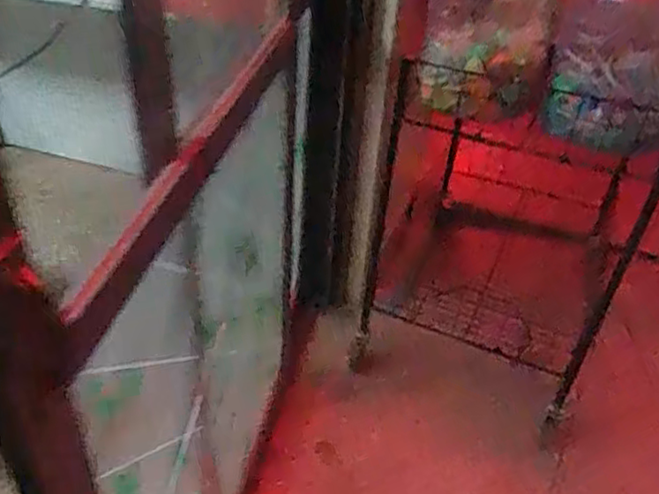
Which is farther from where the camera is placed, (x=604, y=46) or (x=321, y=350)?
(x=321, y=350)

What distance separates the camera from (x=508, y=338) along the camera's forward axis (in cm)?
157.4

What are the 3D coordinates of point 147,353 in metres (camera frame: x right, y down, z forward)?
(-0.196, 0.115, 0.683)

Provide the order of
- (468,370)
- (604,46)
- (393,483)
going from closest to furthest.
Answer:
1. (604,46)
2. (393,483)
3. (468,370)

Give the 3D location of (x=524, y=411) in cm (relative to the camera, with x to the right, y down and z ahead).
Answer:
(45.0, 38.2, 155.0)

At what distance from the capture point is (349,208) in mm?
1669

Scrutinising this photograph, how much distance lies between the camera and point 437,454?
1.504 meters

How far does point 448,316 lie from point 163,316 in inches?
41.20

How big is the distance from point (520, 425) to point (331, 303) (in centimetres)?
53.6

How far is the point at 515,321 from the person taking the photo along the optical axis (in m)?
1.578

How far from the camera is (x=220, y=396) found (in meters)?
0.957

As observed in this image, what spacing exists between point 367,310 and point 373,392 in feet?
0.685

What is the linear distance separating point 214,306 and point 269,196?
363 mm

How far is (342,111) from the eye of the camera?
161.7 centimetres

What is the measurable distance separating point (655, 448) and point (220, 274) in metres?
1.219

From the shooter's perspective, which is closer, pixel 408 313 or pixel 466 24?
pixel 466 24

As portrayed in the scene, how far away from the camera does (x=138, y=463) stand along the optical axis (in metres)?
0.712

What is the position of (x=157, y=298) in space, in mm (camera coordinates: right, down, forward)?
(-183, 55, 672)

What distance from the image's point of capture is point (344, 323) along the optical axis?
1.670m

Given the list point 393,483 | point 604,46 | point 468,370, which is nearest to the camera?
point 604,46

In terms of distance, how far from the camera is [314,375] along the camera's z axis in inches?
62.77

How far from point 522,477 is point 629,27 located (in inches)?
37.37
